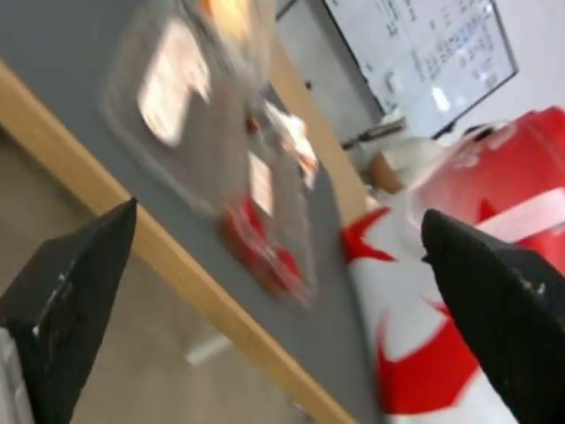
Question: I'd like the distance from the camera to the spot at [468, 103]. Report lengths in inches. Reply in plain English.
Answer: The range from the camera to the spot at [468, 103] is 139.2 in.

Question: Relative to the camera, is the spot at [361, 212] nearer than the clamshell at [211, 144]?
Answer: Nope

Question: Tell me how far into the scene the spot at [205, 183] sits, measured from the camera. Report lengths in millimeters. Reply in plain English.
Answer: The camera is separated from the spot at [205, 183] by 305 mm.

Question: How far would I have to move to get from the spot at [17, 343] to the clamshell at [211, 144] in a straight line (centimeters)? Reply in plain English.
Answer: The spot at [17, 343] and the clamshell at [211, 144] are 28.1 cm apart.

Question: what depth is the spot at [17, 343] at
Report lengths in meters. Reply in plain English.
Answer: The depth of the spot at [17, 343] is 0.069 m.

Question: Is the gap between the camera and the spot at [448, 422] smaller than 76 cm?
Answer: Yep

